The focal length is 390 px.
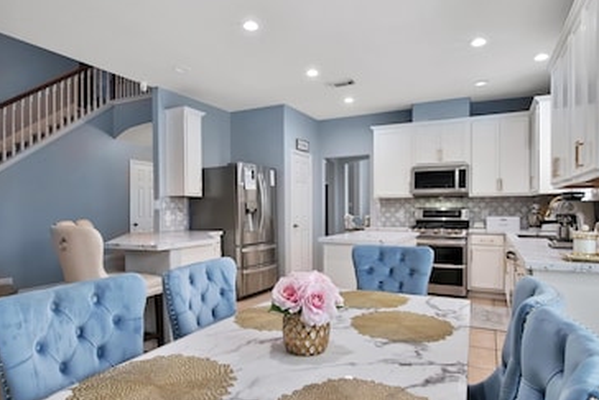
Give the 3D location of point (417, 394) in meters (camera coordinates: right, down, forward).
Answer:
(0.29, 0.48, 0.93)

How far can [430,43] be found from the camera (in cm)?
357

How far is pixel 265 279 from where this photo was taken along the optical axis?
541 centimetres

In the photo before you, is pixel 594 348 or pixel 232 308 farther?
pixel 232 308

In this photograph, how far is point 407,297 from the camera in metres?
1.90

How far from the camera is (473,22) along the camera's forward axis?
3.18 meters

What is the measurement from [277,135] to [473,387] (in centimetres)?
469

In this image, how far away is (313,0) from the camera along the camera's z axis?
2.88 meters

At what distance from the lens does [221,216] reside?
16.8ft

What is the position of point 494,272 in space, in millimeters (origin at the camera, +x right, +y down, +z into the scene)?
(2387, 889, 4652)

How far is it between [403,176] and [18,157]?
17.7 feet

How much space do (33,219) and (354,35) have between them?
506 centimetres

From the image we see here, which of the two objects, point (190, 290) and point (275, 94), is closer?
point (190, 290)

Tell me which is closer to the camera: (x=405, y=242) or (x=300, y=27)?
(x=300, y=27)

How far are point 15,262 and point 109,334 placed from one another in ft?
16.8

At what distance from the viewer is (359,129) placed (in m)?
6.32

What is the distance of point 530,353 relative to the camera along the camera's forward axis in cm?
86

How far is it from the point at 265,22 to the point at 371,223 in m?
3.67

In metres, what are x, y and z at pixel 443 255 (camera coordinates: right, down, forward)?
(1.86, 0.73, 4.93)

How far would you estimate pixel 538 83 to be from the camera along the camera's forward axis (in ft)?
15.4

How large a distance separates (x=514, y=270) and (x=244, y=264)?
121 inches

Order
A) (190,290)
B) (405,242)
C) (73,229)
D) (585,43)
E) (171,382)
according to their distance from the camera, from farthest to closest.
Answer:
(405,242) → (73,229) → (585,43) → (190,290) → (171,382)

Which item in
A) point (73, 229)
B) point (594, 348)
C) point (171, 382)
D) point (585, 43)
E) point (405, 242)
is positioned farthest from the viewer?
point (405, 242)
